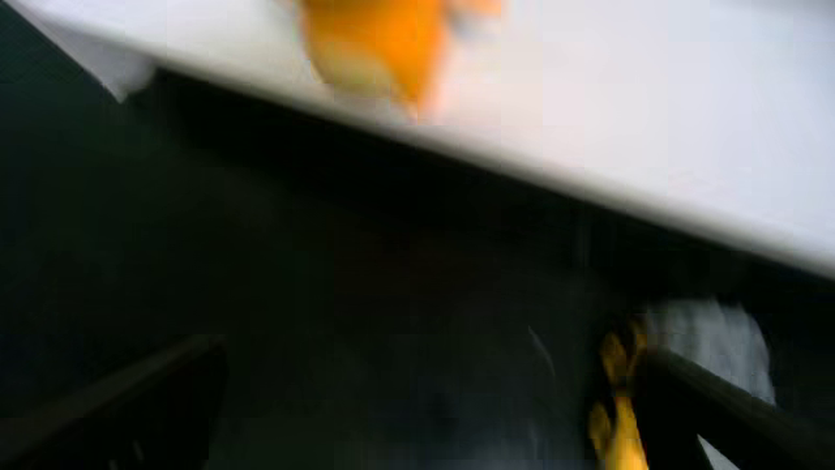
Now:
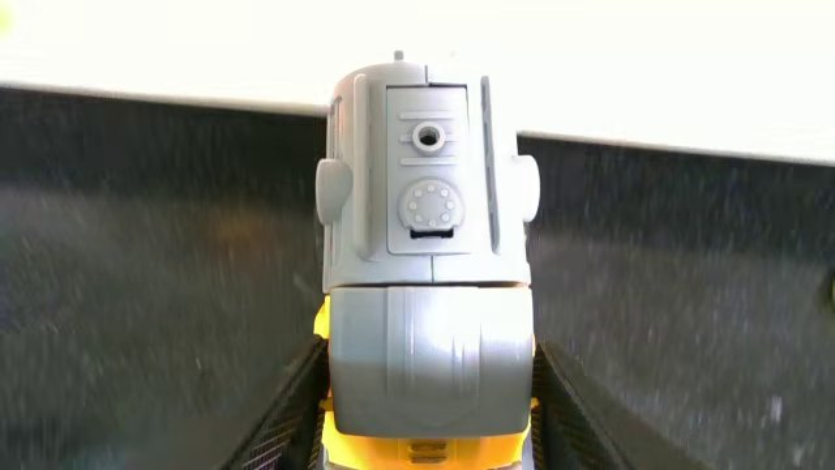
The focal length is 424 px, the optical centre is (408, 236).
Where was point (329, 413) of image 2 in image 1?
moved
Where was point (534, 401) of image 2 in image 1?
on the gripper
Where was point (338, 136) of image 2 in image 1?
moved
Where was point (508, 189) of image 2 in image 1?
moved
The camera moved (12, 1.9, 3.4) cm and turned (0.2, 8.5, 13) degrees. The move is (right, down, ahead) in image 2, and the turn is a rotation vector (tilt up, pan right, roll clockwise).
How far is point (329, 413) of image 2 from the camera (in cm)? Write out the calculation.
Match in image 1: it moved, so can't triangulate
Depth by eye ≈ 8.9 cm
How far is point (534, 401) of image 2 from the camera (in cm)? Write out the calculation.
Match in image 1: it moves with the camera, so can't triangulate
Depth by eye ≈ 8.6 cm
